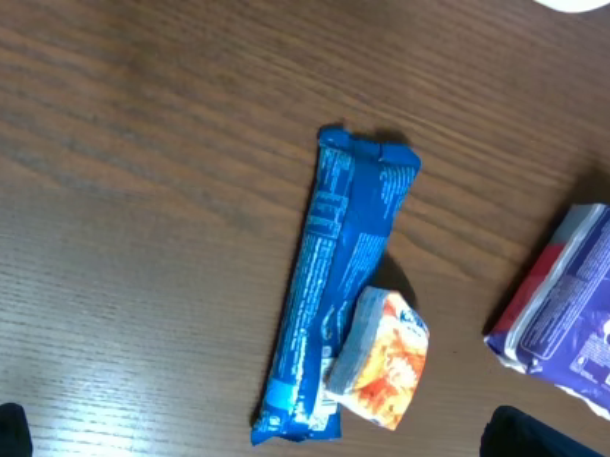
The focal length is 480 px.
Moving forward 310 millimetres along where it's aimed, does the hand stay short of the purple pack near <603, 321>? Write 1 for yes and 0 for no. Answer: 0
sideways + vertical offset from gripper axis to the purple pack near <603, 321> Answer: 233 millimetres to the right and 100 millimetres down
